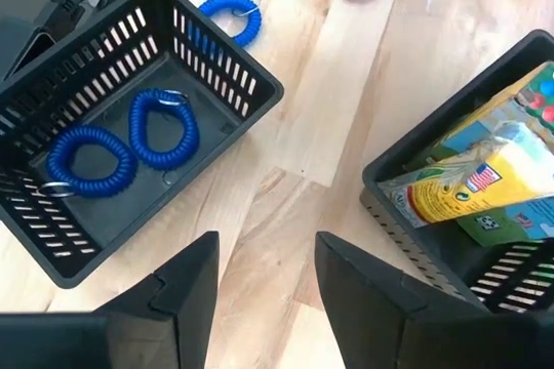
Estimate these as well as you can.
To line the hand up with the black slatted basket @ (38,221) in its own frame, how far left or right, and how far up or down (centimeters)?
12.0 left and 2.5 down
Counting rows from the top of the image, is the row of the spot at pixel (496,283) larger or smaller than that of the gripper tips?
larger
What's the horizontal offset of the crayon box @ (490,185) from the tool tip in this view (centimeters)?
9.8 right
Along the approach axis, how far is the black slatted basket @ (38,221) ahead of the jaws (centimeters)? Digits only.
6.5
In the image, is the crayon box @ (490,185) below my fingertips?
no
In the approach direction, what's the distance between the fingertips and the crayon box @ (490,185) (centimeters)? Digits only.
3.8
